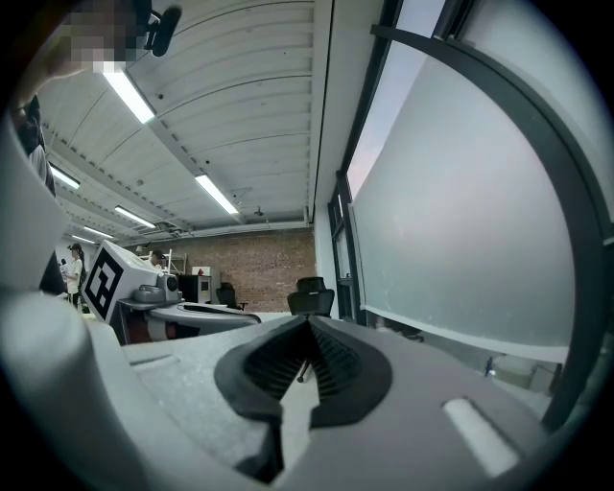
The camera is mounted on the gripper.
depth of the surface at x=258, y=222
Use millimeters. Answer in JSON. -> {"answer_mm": 3885}
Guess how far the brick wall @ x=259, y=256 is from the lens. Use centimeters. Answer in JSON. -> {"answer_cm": 364.1}
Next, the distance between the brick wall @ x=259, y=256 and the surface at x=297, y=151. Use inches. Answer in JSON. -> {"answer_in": 104.9}
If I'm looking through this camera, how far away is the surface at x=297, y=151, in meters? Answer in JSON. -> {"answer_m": 1.881}
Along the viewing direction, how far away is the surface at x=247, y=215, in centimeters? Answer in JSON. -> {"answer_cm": 354.8}
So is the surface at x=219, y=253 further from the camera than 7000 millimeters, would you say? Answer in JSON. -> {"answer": false}
